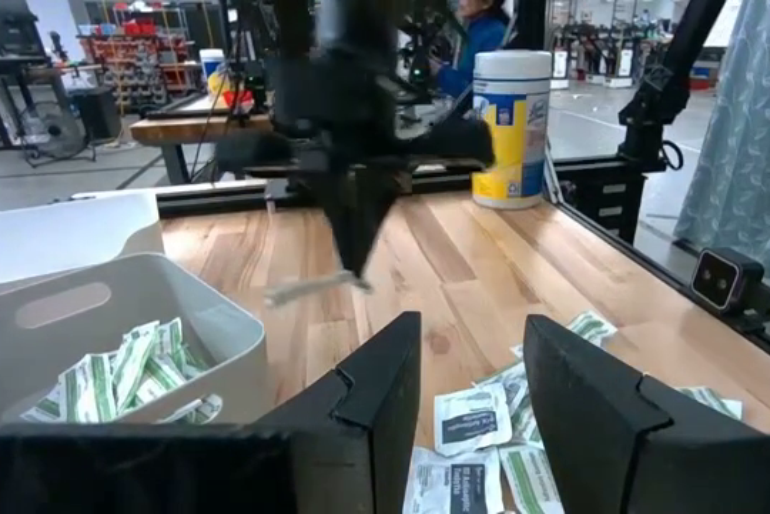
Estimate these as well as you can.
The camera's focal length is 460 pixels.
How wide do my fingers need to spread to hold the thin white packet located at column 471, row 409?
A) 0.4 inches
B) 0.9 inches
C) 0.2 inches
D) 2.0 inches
D
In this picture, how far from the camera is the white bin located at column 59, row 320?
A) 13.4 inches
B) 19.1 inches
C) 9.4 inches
A
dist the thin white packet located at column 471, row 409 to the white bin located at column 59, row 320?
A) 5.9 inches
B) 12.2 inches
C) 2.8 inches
B
